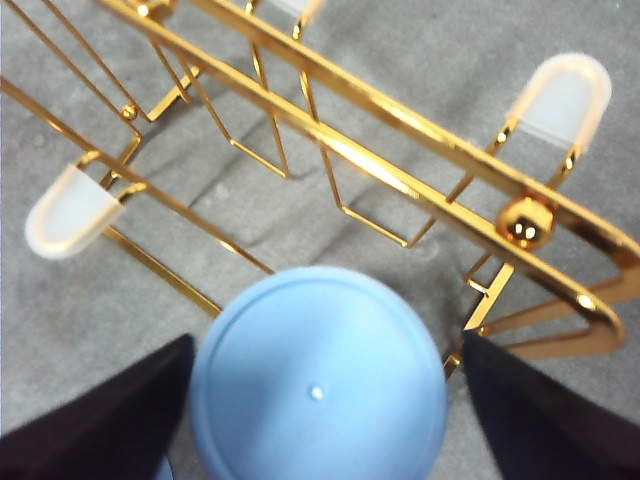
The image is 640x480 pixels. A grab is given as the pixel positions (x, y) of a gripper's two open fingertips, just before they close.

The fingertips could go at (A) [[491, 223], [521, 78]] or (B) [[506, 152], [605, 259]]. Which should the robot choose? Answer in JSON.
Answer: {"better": "A", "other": "finger_hits_object"}

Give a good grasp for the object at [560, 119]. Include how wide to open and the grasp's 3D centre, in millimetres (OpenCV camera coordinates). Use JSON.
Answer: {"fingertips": [[467, 117], [595, 181]], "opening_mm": 42, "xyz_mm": [61, -27, 137]}

